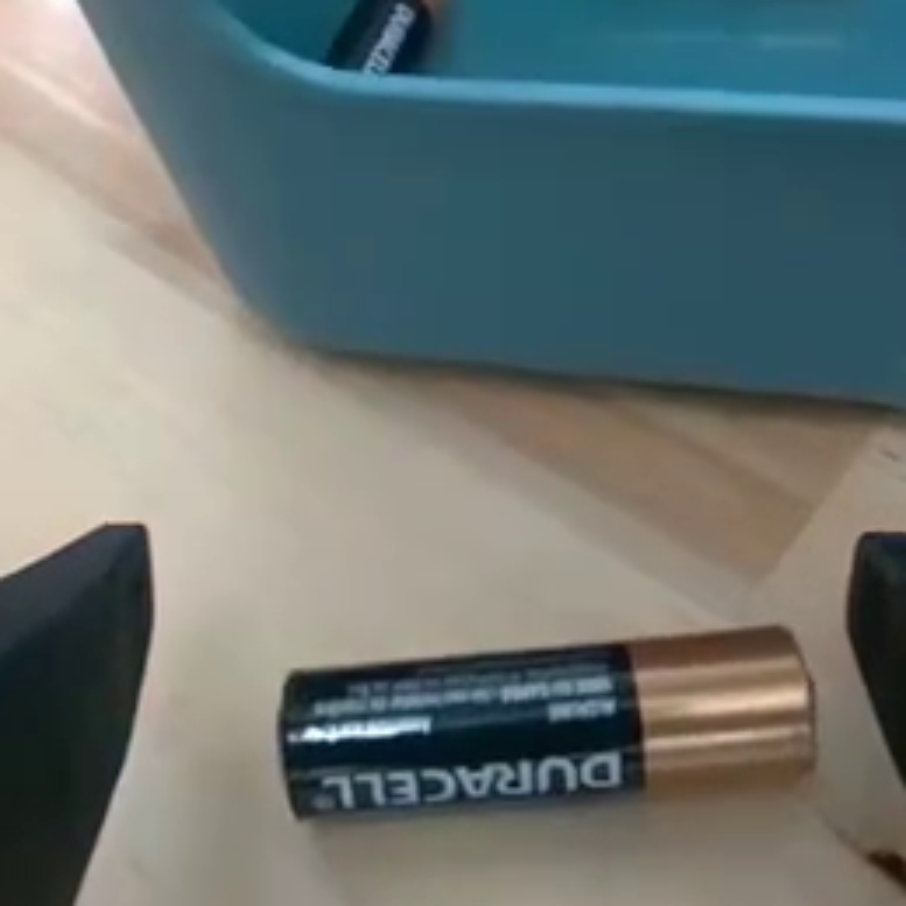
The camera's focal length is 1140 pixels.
the Duracell battery @ (673, 715) - width: 0.013m
the blue tray @ (872, 194) distance from lens: 0.102m
approx. length of the Duracell battery @ (673, 715): 0.047m
distance the Duracell battery @ (673, 715) to the blue tray @ (872, 194): 0.050m
the Duracell battery @ (673, 715) depth (from camera): 0.099m
